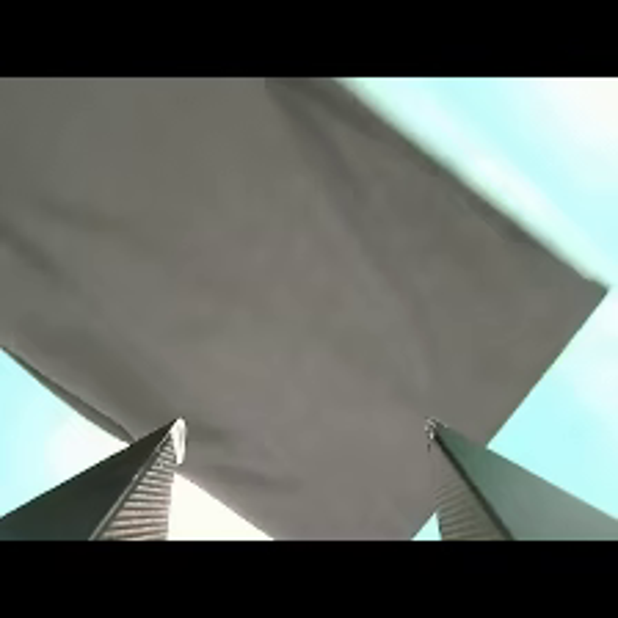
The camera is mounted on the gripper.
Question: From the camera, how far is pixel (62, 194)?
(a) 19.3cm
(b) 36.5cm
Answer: (b)

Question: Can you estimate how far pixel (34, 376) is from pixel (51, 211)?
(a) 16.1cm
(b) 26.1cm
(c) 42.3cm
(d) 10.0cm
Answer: (d)

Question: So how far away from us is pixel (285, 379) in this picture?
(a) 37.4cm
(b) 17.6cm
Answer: (a)

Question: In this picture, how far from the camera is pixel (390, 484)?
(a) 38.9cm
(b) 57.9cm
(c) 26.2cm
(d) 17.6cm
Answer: (a)

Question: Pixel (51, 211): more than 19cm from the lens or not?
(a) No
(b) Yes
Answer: (b)

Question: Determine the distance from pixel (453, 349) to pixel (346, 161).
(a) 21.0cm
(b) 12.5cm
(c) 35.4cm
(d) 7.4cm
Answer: (b)

